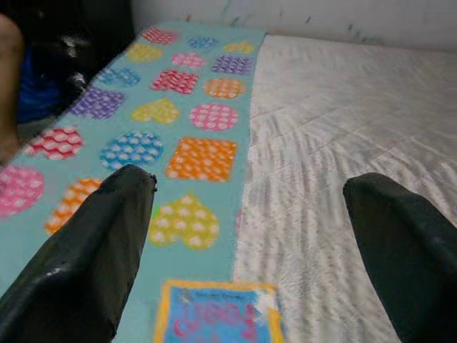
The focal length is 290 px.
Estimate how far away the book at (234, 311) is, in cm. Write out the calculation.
Real size ≈ 15.0 cm
Edge pixels: (158, 311), (278, 311)
Size in pixels = 278 - 158 = 120 px
Distance from the camera = focal length × real size / size in pixels = 290 × 15.0 / 120 = 36.2 cm
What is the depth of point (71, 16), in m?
0.872
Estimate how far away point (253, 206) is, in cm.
49.1
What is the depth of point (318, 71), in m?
0.876
